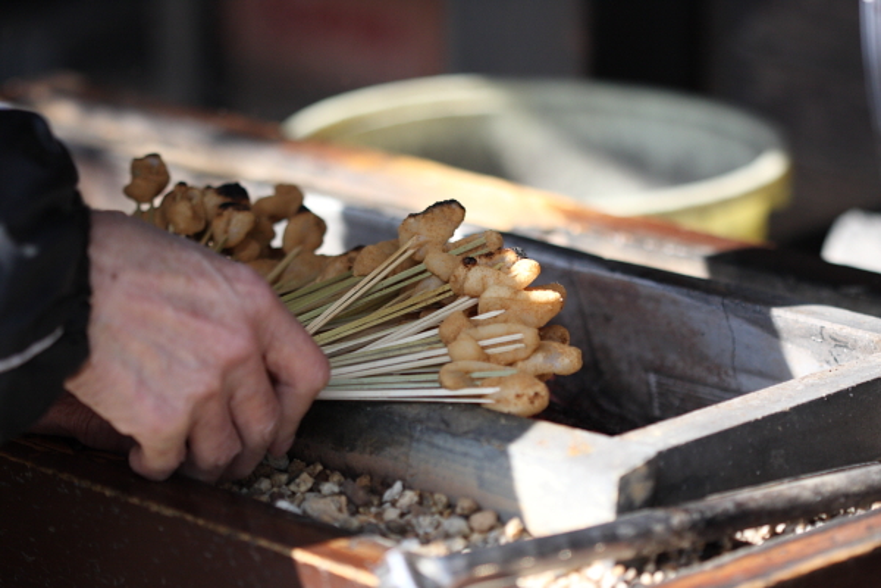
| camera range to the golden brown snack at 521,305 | 53.4 centimeters |
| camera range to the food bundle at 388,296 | 59.3 centimeters |
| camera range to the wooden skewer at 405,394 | 53.0 centimeters |
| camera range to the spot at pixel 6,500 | 54.6 centimeters |
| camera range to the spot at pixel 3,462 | 54.1 centimeters |
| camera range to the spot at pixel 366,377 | 55.2 centimeters |
